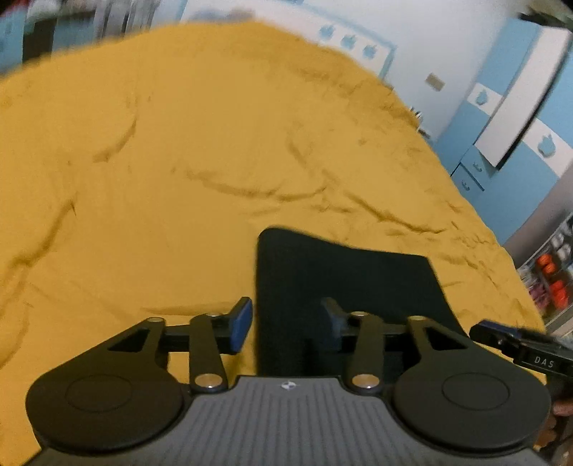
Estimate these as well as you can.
Question: Need the closer of the spot at pixel (x=412, y=71) and the spot at pixel (x=378, y=196) to the camera.
Answer: the spot at pixel (x=378, y=196)

Question: Find the real distance, not the image one, between the spot at pixel (x=378, y=196) and the spot at pixel (x=412, y=71). In cm, please.
Answer: 186.9 centimetres

Question: Determine the distance from the spot at pixel (x=256, y=104) to the spot at pixel (x=161, y=245). In cm, please.
Answer: 51.0 centimetres

Question: What is the Euclidean distance between the spot at pixel (x=491, y=127) and the spot at pixel (x=390, y=112) in cm?
Answer: 98.5 centimetres

Question: Checking: how far is the spot at pixel (x=89, y=175) from my camera right now in cm?
Answer: 24.9 centimetres

